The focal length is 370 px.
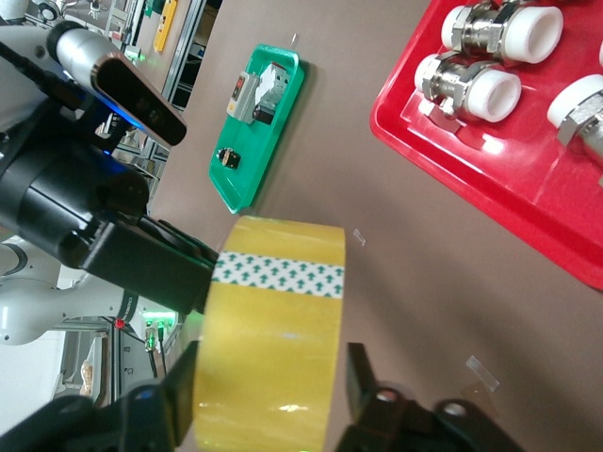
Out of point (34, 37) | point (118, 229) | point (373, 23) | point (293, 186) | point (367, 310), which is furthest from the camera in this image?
point (293, 186)

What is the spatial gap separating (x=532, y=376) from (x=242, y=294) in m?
0.262

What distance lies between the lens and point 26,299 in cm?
76.6

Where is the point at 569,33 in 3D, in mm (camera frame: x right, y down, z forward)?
(224, -164, 305)

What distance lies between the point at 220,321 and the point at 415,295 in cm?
29.2

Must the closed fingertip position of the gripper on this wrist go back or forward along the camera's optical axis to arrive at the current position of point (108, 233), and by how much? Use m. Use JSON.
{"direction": "forward", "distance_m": 0.022}

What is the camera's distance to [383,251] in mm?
429

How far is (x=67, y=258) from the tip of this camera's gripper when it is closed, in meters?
0.142

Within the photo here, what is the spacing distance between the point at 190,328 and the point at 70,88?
768 millimetres

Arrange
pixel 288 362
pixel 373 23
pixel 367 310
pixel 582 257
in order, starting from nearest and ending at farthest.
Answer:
1. pixel 288 362
2. pixel 582 257
3. pixel 367 310
4. pixel 373 23

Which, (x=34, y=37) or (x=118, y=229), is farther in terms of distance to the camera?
(x=34, y=37)

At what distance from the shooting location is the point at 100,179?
0.719ft

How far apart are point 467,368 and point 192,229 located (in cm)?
85.9

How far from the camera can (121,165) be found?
24.1 centimetres

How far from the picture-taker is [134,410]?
0.350ft

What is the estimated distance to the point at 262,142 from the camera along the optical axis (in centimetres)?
75.0

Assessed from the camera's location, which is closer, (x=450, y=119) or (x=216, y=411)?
(x=216, y=411)

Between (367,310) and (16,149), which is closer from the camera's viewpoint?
(16,149)

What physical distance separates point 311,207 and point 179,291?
385 millimetres

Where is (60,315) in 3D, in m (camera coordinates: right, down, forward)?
(-0.547, 0.199, 0.813)

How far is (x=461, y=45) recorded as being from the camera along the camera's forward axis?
0.348m

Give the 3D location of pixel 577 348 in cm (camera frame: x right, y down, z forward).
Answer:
(19.6, 8.7, 26.0)

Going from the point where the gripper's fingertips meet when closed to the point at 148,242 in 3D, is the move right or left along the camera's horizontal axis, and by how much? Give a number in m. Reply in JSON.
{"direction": "left", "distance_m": 0.072}

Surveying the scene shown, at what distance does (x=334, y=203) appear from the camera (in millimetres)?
526

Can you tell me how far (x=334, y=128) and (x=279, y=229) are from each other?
0.433 m

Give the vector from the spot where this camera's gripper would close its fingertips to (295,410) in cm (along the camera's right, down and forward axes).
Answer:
(0.8, 0.4, -3.6)

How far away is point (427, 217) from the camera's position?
38.9 cm
